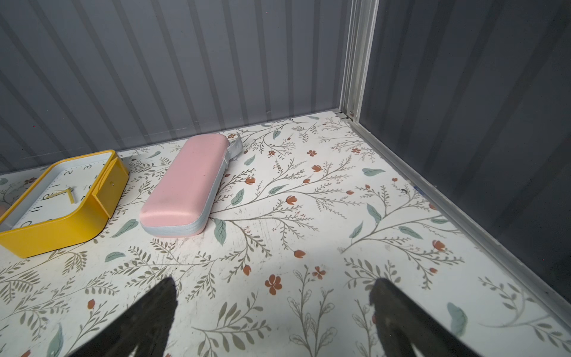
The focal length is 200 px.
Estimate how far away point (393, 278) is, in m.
0.195
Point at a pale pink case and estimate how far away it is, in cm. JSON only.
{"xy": [175, 211], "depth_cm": 22.4}
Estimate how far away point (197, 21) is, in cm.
34.6
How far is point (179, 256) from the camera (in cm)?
22.8
